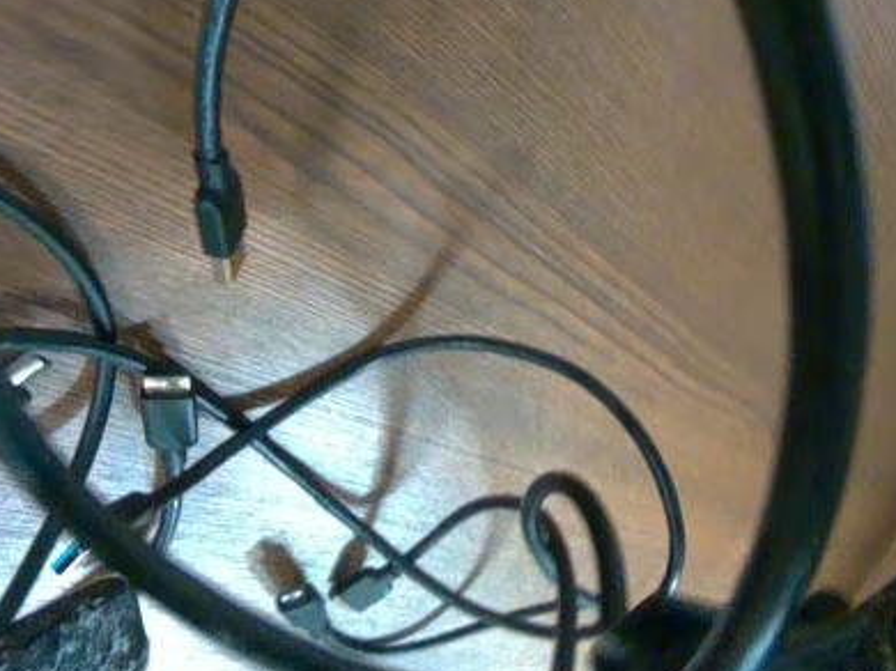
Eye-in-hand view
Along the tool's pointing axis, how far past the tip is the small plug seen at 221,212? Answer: 14.1cm
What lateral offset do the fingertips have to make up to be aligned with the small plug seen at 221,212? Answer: left 8.5cm
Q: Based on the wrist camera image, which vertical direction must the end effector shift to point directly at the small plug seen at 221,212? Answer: up
